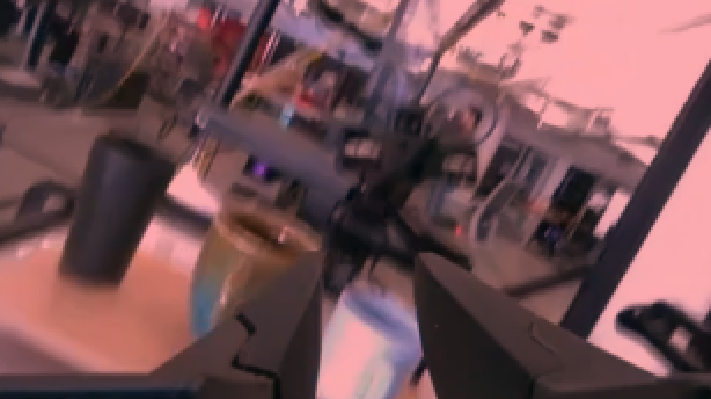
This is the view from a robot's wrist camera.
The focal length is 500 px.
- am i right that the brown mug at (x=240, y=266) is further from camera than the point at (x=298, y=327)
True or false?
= True
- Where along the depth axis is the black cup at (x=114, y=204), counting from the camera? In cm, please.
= 44.8
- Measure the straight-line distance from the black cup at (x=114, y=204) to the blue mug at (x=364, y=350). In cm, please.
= 26.2
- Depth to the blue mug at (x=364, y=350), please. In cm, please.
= 40.2
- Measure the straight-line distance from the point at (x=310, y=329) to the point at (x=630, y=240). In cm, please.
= 74.0
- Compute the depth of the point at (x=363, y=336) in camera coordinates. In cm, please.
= 40.3
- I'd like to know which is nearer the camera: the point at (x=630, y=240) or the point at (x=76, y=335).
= point at (x=76, y=335)
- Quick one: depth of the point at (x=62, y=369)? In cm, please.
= 38.7
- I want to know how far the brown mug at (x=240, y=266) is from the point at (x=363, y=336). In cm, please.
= 11.4
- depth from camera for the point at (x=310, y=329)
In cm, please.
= 7.9
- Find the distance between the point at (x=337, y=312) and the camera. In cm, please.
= 42.6
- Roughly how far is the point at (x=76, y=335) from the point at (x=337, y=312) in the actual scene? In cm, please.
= 21.0
